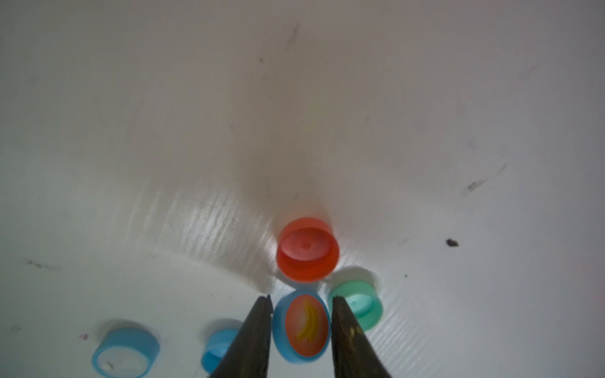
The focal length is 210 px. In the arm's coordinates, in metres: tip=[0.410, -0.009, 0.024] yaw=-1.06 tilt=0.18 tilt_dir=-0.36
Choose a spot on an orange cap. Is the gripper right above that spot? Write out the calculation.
Orange cap: pixel (307, 246)
Spot straight below the gripper: (301, 306)
Error right in the picture ≈ 0.004 m
Error up in the picture ≈ 0.025 m
Picture right, in the arm's axes = (cos(yaw), sin(yaw)) = (cos(-1.06), sin(-1.06)) = (0.489, -0.872)
Picture up, in the arm's axes = (-sin(yaw), cos(yaw)) = (0.872, 0.489)
Move = error right * picture right + error up * picture up = 0.004 * (0.489, -0.872) + 0.025 * (0.872, 0.489) = (0.024, 0.009) m
Target = tip + move = (0.410, -0.009) + (0.024, 0.009) = (0.434, 0.000) m
Length of the move = sqrt(0.024^2 + 0.009^2) = 0.026 m
Lined up (within 0.02 m)? 0.026 >= 0.02, so no
